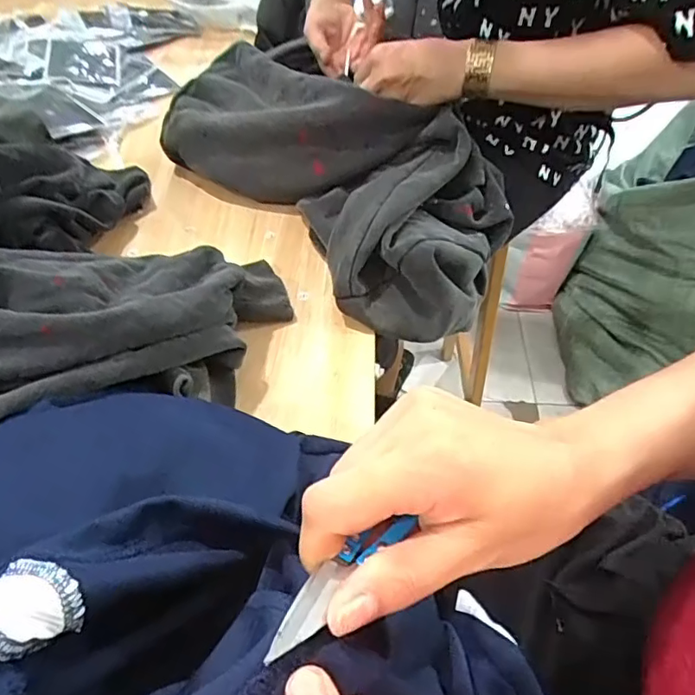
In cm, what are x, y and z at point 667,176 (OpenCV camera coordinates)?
(79.2, -42.2, 135.2)

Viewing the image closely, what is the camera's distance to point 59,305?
349 millimetres

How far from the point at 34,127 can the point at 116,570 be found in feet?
1.378

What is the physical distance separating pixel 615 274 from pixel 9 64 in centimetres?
130.0

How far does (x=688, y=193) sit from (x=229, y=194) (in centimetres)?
92.9

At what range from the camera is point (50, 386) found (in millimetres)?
321

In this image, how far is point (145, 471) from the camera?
293 mm

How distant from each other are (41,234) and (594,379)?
1.278m

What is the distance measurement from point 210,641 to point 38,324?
8.02 inches

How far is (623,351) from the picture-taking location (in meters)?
1.358

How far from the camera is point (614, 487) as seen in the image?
22.0 cm

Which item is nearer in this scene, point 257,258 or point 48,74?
point 257,258

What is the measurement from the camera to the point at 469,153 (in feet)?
1.785

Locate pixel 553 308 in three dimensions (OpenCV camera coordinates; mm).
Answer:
(574, -110, 1523)

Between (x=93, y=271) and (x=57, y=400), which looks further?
(x=93, y=271)

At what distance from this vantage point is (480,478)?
18.4cm

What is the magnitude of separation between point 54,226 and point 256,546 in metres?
0.373

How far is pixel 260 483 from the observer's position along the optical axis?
32.9cm

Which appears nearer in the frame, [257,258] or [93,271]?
[93,271]

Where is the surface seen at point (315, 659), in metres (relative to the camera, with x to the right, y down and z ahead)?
(-0.010, 0.094, 0.164)

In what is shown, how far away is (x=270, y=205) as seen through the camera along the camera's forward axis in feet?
1.966

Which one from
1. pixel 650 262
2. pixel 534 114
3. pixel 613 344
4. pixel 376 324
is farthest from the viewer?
pixel 613 344

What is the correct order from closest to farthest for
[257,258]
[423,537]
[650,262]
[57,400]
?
[423,537], [57,400], [257,258], [650,262]
